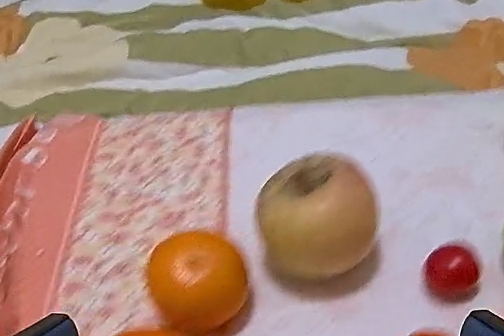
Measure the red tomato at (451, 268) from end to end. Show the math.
True size ≈ 3.1 cm
Edge pixels: (449, 244), (454, 298)
Size in the image = √((454 − 449)² + (298 − 244)²) = 54 px
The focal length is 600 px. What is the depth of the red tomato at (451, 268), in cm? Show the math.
Distance from the camera = focal length × true size ÷ size in the image = 600 × 3.1 ÷ 54 = 34.4 cm
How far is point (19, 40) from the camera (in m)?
0.983
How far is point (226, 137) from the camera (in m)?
0.468
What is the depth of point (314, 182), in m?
0.334
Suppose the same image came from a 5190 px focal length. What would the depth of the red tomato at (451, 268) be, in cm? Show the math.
Distance from the camera = focal length × true size ÷ size in the image = 5190 × 3.1 ÷ 54 = 297.9 cm
